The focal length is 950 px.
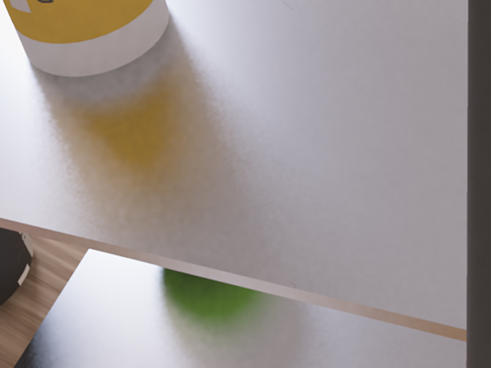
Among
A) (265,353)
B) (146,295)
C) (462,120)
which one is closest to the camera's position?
(462,120)

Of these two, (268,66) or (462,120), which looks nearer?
(462,120)

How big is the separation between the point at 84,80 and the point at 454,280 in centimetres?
15.3

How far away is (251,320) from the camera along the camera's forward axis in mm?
439

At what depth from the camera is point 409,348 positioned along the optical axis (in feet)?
1.361

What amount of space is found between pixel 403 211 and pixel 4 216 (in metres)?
0.123

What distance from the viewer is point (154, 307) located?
0.454m

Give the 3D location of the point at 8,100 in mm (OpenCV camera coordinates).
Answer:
(-84, -29, 333)

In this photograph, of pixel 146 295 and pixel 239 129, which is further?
pixel 146 295

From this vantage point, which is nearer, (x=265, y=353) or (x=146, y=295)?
(x=265, y=353)

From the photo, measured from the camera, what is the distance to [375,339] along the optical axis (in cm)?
42.1

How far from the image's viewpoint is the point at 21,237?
1.560 feet

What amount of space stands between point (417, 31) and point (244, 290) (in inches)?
6.92

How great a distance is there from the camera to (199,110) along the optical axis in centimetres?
31.3

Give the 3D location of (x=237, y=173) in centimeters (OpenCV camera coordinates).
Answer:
(-0.2, -0.3, 29.0)

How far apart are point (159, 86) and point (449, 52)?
0.098m

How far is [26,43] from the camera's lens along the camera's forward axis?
13.22 inches

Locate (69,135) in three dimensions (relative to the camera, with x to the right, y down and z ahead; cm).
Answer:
(-5.9, -1.6, 31.5)

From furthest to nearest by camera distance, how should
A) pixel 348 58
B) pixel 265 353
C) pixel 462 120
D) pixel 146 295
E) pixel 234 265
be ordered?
pixel 146 295 → pixel 265 353 → pixel 348 58 → pixel 462 120 → pixel 234 265

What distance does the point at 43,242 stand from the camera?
1.648 ft

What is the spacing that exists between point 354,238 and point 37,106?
128 millimetres

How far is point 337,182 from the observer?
0.281m

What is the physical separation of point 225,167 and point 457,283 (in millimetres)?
82
